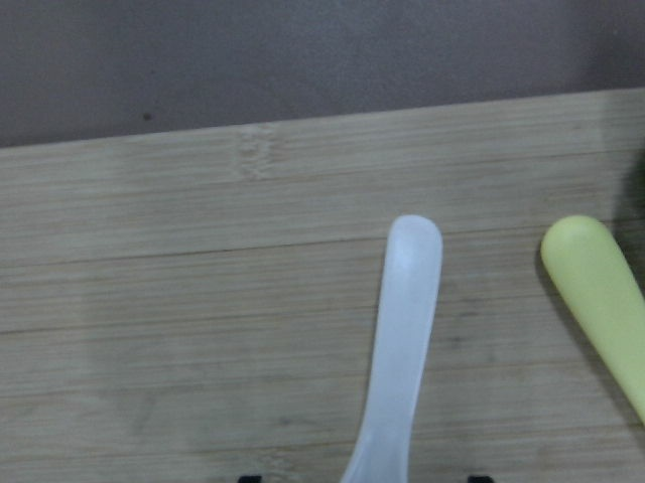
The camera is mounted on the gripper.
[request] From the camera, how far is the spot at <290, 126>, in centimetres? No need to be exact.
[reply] 15
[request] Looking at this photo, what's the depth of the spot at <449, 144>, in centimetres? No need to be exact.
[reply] 15
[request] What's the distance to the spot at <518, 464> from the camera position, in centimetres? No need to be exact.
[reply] 15
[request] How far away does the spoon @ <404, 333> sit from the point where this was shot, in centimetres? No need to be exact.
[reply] 14
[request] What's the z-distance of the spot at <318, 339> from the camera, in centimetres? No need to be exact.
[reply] 16
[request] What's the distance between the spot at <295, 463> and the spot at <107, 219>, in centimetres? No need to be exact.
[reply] 10
